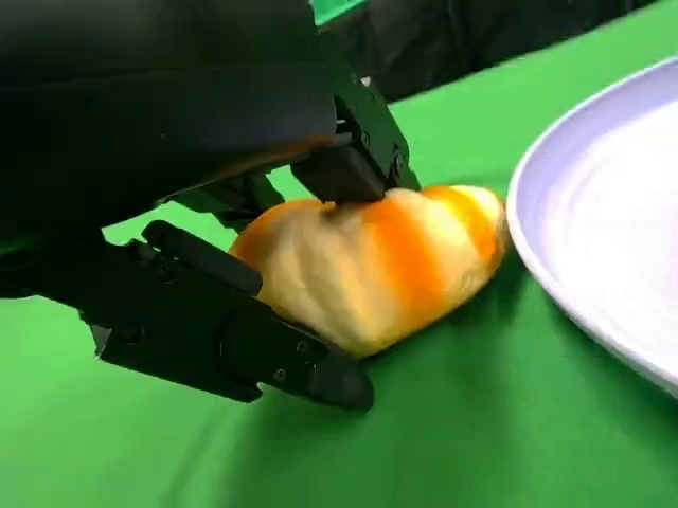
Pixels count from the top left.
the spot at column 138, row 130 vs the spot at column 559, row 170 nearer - The spot at column 138, row 130
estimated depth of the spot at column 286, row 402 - 14 centimetres
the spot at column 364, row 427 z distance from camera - 12 centimetres
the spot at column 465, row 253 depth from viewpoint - 12 centimetres
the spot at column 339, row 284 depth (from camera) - 12 centimetres
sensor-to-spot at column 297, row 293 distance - 12 centimetres
